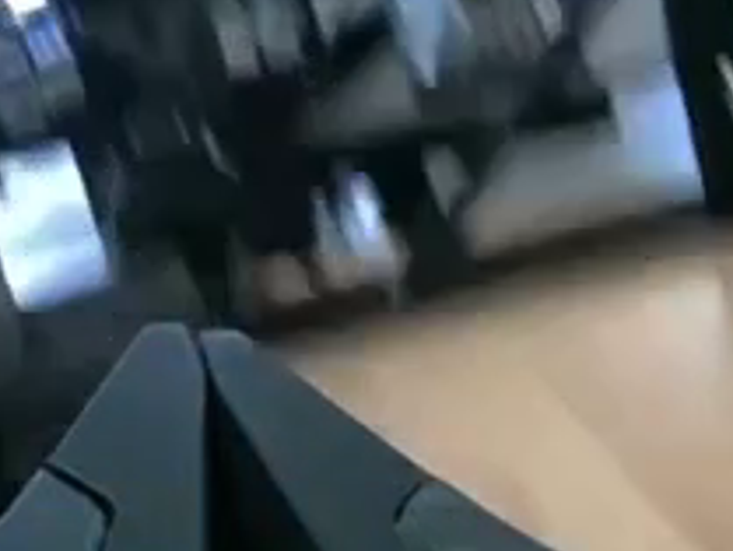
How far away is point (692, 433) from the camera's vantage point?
596mm

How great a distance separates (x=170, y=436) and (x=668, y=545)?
1.518 ft

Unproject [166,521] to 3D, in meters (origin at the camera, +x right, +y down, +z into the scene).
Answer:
(-0.012, 0.015, 0.069)

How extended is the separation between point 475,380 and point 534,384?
0.036 metres

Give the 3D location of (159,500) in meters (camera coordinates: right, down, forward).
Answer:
(-0.013, 0.014, 0.072)

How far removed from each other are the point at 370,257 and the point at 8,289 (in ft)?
1.655

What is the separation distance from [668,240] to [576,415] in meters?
0.241

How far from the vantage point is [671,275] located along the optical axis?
0.788 metres

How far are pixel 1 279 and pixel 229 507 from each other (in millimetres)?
300

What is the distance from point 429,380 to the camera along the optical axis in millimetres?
708

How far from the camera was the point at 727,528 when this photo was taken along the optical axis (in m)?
0.519

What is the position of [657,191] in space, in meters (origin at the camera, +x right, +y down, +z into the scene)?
(0.197, -0.062, 0.865)

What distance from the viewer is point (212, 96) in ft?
1.929

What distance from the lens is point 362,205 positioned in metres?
1.067

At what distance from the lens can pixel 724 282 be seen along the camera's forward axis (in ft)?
2.489

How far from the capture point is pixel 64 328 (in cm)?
36.4

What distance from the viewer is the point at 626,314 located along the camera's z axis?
2.430 feet
